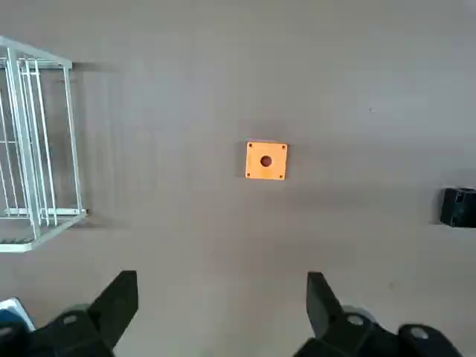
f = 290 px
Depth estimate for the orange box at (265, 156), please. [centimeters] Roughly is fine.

57cm

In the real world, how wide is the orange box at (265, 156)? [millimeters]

78mm

